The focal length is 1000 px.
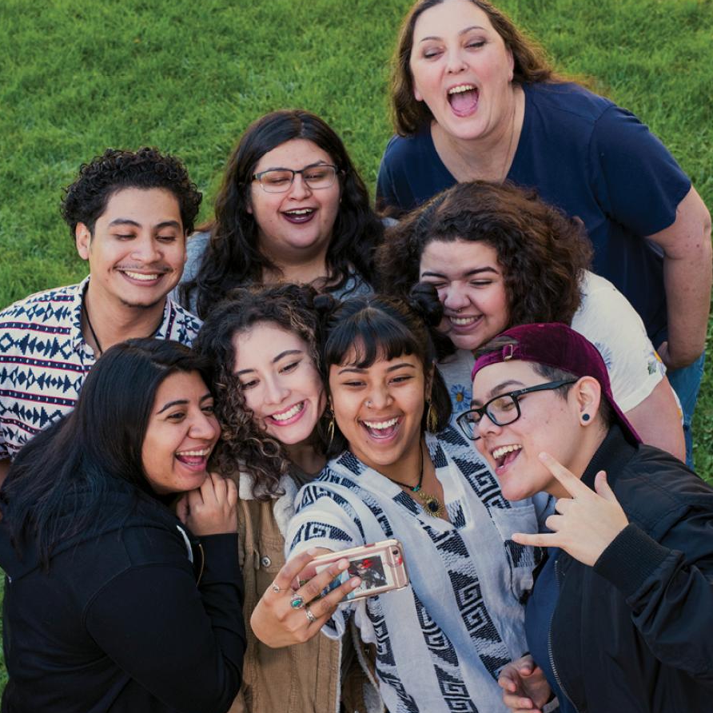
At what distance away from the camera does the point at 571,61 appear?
6.94 meters

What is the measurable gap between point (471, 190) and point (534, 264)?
0.37 m

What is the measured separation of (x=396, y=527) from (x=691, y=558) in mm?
926

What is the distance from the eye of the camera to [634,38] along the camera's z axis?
23.6 ft

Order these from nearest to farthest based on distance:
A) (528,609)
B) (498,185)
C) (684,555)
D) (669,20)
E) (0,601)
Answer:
(684,555) → (528,609) → (498,185) → (0,601) → (669,20)

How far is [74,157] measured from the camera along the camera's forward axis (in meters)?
7.16

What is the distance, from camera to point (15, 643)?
279cm

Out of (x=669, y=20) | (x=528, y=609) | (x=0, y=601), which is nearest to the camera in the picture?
(x=528, y=609)

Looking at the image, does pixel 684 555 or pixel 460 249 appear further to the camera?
pixel 460 249

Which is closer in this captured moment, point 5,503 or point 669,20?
point 5,503

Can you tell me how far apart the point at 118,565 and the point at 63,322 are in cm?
123

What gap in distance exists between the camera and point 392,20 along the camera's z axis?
764 centimetres

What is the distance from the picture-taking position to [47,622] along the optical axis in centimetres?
266

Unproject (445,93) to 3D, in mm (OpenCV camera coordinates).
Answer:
(332, -982, 3724)

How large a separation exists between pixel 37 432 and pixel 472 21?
7.14 feet

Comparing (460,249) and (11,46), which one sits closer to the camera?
(460,249)

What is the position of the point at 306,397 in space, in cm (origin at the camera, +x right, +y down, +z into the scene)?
(-16, 13, 310)

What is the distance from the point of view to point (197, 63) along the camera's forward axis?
25.3ft

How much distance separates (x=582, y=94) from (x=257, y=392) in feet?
5.54

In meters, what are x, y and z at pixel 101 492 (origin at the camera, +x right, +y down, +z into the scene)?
(-0.70, 0.37, 2.72)

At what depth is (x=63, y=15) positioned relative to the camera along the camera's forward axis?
814 centimetres

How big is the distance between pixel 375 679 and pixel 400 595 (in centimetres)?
41

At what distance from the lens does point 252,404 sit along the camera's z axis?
122 inches
